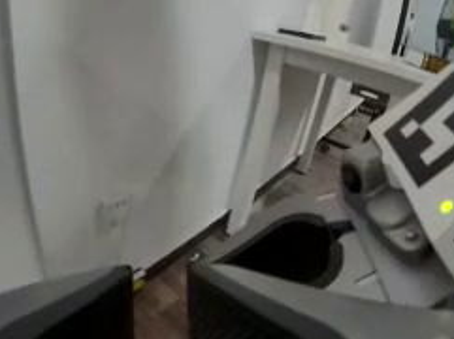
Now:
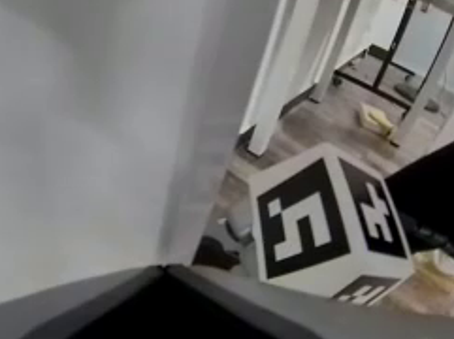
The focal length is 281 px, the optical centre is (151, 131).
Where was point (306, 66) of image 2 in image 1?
[281, 146]
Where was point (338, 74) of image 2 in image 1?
[324, 141]
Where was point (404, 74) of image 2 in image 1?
hidden
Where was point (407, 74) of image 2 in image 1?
hidden
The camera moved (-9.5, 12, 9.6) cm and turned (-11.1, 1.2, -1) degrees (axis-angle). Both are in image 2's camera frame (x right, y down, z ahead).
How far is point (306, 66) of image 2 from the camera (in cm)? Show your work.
Same point in image 1: (281, 146)
Lens distortion: too large to triangulate
Estimated depth ≈ 116.6 cm
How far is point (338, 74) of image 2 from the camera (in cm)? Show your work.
Same point in image 1: (324, 141)
Lens distortion: too large to triangulate
Estimated depth ≈ 164.2 cm
